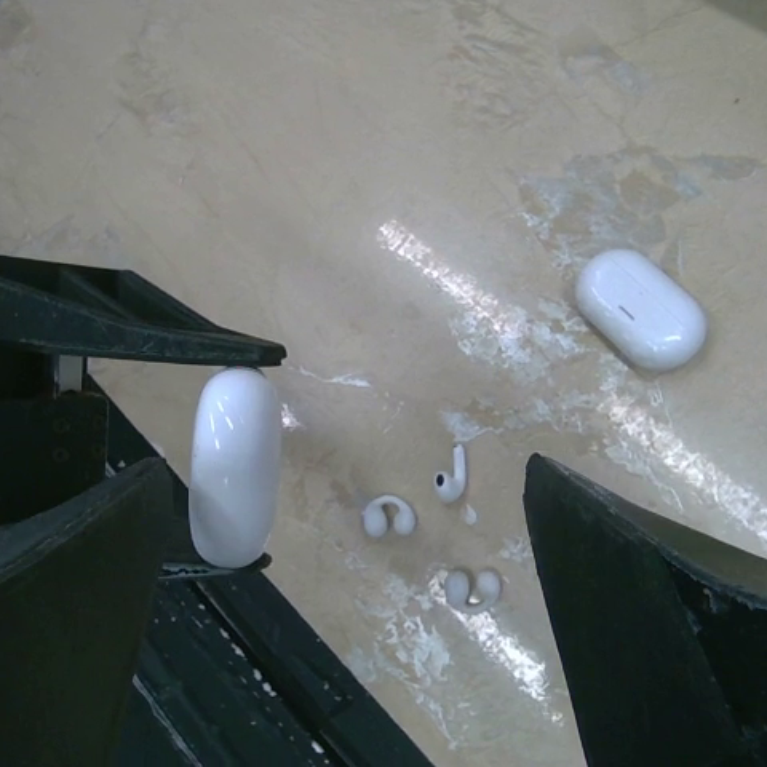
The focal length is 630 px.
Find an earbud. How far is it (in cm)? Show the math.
Position in the image: (376, 520)
Opposite edges: (363, 518), (414, 513)
Size in the image = √((414 − 363)² + (518 − 513)²) = 51 px
Actual size ≈ 2.7 cm
Depth = focal length × actual size ÷ size in the image = 630 × 2.7 ÷ 51 = 33.4 cm
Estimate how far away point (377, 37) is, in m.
0.399
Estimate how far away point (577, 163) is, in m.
0.342
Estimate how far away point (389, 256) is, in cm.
37.2
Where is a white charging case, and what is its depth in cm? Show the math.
Position in the image: (652, 320)
Opposite edges: (591, 260), (691, 359)
Size in the image = √((691 − 591)² + (359 − 260)²) = 141 px
Actual size ≈ 6.7 cm
Depth = focal length × actual size ÷ size in the image = 630 × 6.7 ÷ 141 = 29.9 cm
